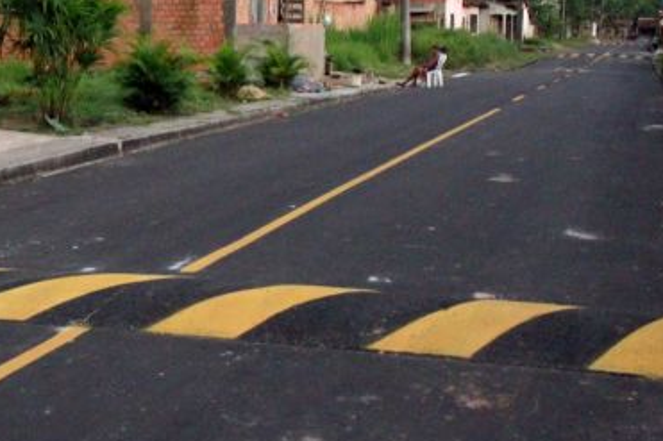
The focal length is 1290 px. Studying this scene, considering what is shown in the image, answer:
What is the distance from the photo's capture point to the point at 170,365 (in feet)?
21.9

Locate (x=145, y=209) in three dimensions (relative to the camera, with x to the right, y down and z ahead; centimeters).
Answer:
(-174, -10, 1201)

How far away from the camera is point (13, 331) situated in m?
7.29

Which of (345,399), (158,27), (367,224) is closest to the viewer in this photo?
(345,399)

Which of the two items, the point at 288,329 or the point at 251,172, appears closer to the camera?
the point at 288,329

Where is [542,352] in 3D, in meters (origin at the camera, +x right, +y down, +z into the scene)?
(1.14, 0.72, 7.09)

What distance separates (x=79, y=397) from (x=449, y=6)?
234 ft

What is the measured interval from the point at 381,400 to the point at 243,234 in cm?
453

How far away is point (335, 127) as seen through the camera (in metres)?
21.7

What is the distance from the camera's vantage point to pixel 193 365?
264 inches

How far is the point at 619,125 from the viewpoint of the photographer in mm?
22144

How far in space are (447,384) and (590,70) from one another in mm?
46261

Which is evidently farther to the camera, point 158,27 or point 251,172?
point 158,27

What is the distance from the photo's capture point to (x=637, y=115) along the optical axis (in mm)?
24914

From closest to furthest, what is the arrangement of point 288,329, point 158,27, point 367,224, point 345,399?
point 345,399 → point 288,329 → point 367,224 → point 158,27

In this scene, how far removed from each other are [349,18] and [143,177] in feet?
130

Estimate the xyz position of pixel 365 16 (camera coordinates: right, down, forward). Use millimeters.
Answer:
(1465, -8937, 57215)

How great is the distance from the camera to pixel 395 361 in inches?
270

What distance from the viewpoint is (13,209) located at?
39.6ft

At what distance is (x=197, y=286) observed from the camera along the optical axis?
334 inches

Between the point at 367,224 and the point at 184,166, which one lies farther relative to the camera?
the point at 184,166

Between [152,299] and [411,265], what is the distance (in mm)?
2143

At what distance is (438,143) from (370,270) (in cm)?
956
